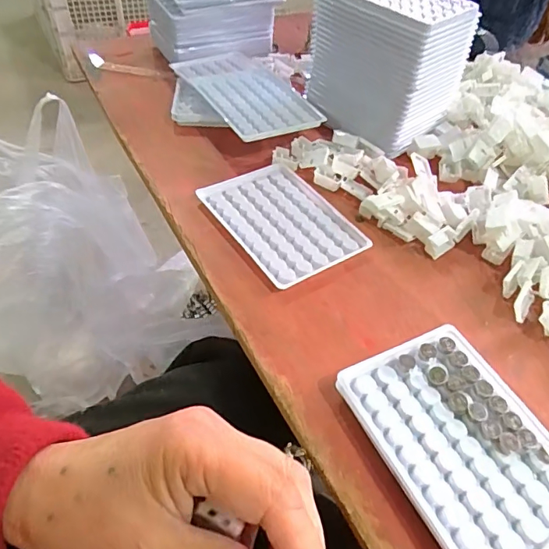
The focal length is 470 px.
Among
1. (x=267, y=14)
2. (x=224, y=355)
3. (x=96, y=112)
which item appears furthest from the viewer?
(x=96, y=112)

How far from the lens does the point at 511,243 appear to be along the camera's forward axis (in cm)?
38.0

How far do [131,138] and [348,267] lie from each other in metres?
0.258

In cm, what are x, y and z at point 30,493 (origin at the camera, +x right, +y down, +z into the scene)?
(-9.3, 8.3, 18.1)

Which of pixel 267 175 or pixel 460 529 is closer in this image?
pixel 460 529

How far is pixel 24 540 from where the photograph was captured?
17.9 cm

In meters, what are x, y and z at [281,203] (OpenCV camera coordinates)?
(0.006, -0.062, 0.409)

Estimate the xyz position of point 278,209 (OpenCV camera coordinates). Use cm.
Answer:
(0.3, -5.6, 40.4)

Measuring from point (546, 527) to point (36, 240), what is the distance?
0.626 m

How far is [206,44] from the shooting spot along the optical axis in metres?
0.550

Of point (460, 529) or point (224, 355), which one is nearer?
point (460, 529)

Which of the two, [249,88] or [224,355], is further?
[249,88]

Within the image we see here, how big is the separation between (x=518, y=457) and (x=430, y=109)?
34.1 centimetres

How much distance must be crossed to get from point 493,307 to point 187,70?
417 mm

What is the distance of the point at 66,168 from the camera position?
757mm

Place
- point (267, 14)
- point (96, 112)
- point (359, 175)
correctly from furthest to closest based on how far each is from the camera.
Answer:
point (96, 112)
point (267, 14)
point (359, 175)

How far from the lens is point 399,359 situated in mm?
298

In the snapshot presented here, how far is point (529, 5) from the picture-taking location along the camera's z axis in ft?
2.045

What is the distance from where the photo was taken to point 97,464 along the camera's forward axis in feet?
0.590

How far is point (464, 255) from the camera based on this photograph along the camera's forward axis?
1.277ft

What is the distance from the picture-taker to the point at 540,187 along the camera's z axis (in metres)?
0.413

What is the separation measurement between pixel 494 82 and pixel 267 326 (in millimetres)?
438

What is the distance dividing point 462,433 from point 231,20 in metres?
0.503
